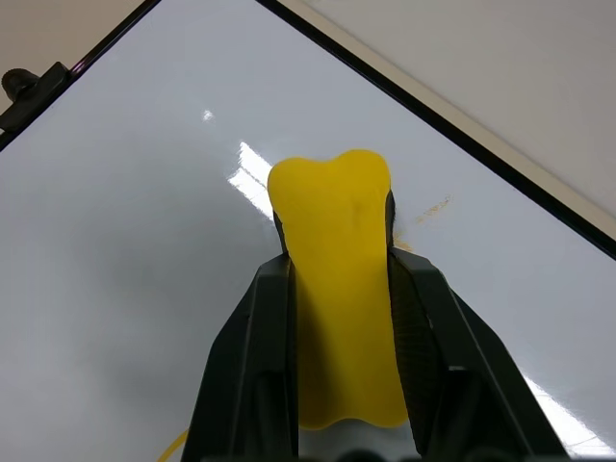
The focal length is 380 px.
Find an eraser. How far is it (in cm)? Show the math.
Pixel: (339, 290)
Edge pixels: (327, 160), (346, 417)
Apparent span = sqrt((346 - 327)**2 + (417 - 160)**2) = 258 px
Physical span ~ 6.5 cm
Distance from the camera = focal length * physical span / apparent span = 380 * 6.5 / 258 = 9.6 cm
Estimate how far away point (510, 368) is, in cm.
6.3
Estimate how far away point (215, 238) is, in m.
0.12
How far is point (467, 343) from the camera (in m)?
0.07
